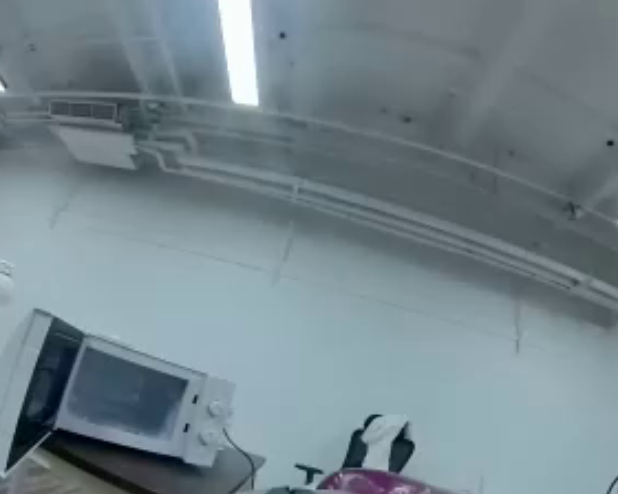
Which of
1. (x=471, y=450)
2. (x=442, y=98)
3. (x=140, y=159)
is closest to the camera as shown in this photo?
(x=471, y=450)

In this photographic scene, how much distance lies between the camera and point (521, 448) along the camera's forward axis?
7.660 feet

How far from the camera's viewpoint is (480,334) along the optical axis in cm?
286.8

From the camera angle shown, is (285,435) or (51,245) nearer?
(285,435)

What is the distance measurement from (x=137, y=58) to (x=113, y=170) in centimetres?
138.8

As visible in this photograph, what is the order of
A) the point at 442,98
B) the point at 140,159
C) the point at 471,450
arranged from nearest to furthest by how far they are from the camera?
the point at 471,450, the point at 442,98, the point at 140,159

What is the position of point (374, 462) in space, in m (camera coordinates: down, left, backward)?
(1.407, -0.448, -1.885)

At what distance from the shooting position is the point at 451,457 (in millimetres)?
2283

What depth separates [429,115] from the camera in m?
3.039

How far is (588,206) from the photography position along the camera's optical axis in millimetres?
2762

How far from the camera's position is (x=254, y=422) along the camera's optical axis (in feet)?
7.771

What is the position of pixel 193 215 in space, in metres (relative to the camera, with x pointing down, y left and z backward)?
(-0.347, 1.163, -3.307)

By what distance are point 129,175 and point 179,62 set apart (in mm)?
1396

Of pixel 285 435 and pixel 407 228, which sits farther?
pixel 407 228

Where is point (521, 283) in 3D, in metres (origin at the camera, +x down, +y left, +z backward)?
(0.307, -2.248, -3.191)

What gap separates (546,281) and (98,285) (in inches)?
168.81

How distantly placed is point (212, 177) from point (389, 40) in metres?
1.892

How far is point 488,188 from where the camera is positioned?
2960 mm

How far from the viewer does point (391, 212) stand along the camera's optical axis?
2791mm

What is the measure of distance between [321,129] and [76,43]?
8.272 ft

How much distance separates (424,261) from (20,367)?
3.231 meters

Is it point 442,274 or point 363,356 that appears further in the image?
point 442,274

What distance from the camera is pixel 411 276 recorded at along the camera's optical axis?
3104mm
